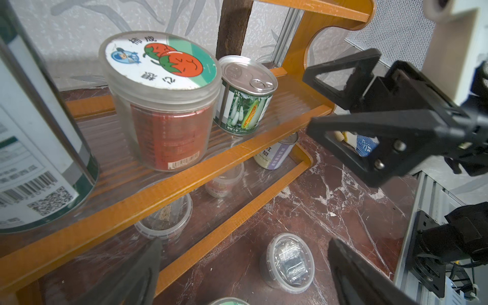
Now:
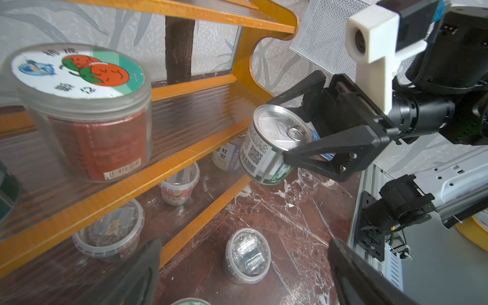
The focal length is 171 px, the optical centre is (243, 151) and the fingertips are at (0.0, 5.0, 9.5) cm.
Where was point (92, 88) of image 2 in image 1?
[172, 79]
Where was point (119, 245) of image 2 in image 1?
[170, 232]
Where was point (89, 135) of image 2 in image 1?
[163, 126]
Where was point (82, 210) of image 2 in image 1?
[149, 197]
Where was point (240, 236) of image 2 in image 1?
[282, 241]
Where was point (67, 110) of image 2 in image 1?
[149, 100]
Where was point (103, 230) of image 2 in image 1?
[157, 214]
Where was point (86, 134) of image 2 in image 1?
[161, 124]
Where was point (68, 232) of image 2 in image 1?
[138, 217]
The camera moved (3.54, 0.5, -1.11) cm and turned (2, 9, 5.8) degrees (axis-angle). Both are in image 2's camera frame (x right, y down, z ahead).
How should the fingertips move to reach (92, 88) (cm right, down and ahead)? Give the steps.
In image 1: (172, 79)
Lens distortion: small
Without the rotation = (172, 79) rotated by (-2, -9, -5.8) degrees = (132, 90)
Parallax in x = 132 - 92 = 40 px
Pixels from centre = 132 - 243 = -111 px
Depth = (focal length × move right - pixels from centre × move ahead) / parallax = (171 × 3.54 - (-111) × (-1.11)) / 40 = (605.34 - 123.21) / 40 = 482.13 / 40 = 12.1 cm
Right of the camera ≈ -10.7 cm
Down from the camera ≈ -4.2 cm
Offset = (right, down, depth) - fingertips = (-10.7, -4.2, 12.1) - (0.0, 5.0, 9.5) = (-10.7, -9.2, 2.6) cm
If I closed now, would that point be between the fingertips? no
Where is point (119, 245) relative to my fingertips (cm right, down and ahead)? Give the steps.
In image 1: (170, 232)
Lens distortion: small
Without the rotation = (170, 232) rotated by (-2, -9, -5.8) degrees = (144, 256)
Parallax in x = 144 - 119 = 25 px
Pixels from centre = 144 - 243 = -99 px
Depth = (focal length × move right - pixels from centre × move ahead) / parallax = (171 × 3.54 - (-99) × (-1.11)) / 25 = (605.34 - 109.89) / 25 = 495.45 / 25 = 19.8 cm
Right of the camera ≈ -14.4 cm
Down from the camera ≈ 10.2 cm
Offset = (right, down, depth) - fingertips = (-14.4, 10.2, 19.8) - (0.0, 5.0, 9.5) = (-14.4, 5.2, 10.3) cm
If I closed now, would that point be between the fingertips? no
